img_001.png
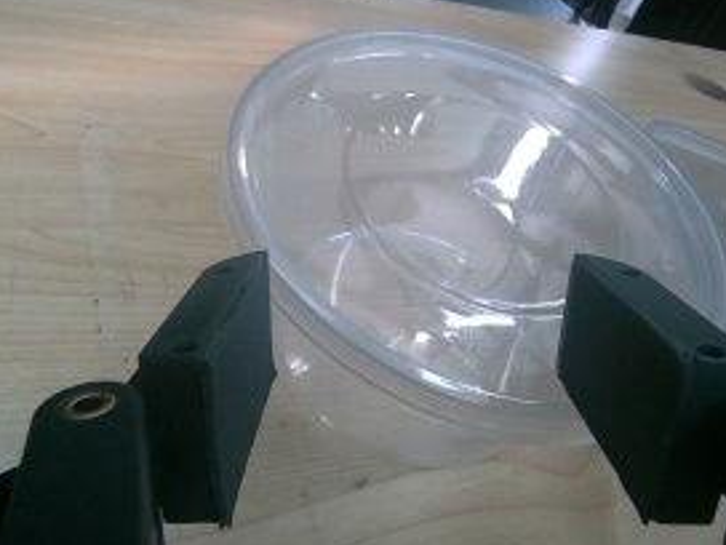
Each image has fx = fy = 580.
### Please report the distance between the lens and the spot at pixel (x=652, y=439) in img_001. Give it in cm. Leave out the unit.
7.6

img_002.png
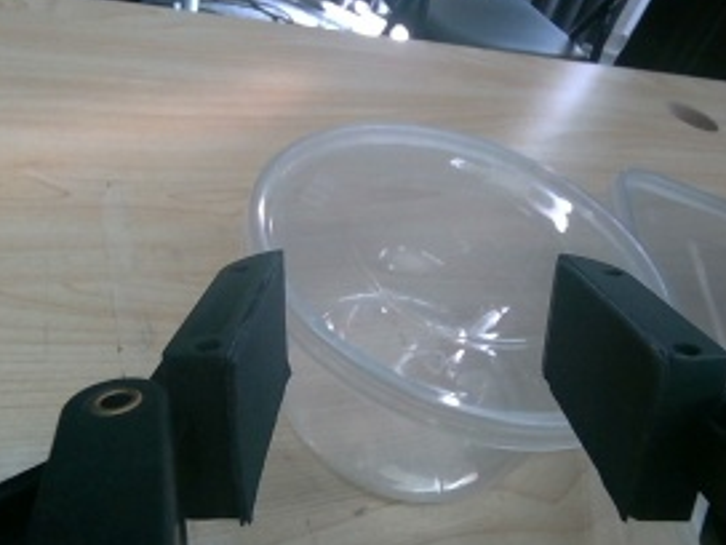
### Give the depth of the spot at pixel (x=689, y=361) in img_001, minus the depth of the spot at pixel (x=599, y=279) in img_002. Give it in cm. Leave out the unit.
-2.3

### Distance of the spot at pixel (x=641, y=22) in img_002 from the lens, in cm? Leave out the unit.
141.8

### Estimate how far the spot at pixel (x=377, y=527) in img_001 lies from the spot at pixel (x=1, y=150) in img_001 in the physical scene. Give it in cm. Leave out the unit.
17.0

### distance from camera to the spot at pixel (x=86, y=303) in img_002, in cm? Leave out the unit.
19.1

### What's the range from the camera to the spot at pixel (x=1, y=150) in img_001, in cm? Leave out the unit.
19.3

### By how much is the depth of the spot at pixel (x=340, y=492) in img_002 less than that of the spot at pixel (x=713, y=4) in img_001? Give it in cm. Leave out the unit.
115.0

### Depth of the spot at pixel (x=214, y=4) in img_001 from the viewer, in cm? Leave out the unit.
31.8

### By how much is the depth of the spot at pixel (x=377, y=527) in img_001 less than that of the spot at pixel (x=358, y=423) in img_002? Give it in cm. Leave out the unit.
4.2

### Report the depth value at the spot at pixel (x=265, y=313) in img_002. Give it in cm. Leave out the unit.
8.9

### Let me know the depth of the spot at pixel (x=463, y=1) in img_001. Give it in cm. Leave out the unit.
96.7

